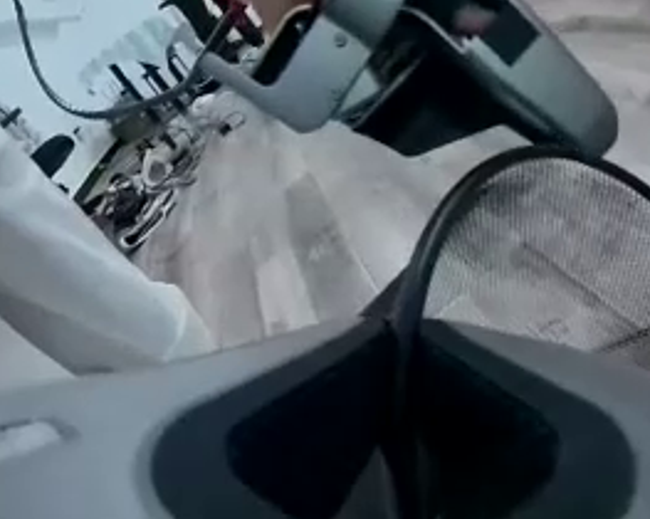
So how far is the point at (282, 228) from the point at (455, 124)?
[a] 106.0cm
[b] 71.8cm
b
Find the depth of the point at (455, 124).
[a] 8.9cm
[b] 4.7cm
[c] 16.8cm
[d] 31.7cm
c
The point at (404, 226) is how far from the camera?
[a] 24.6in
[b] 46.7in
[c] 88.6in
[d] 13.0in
a
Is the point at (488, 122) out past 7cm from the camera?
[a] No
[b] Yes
b
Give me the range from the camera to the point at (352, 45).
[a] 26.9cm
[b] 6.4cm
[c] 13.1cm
c
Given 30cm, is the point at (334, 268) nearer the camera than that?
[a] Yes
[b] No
b
